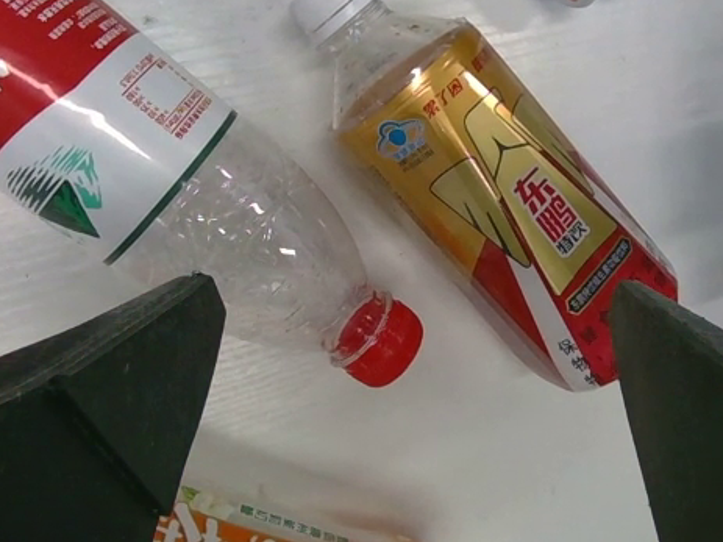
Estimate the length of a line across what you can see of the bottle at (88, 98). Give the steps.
Real span ~ 5.8 cm
Edge pixels: (11, 196), (140, 33)
Span in pixels = sqrt((140 - 11)**2 + (196 - 33)**2) = 208 px
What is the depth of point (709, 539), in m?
0.096
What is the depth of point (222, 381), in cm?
25.9
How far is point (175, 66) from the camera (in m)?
0.203
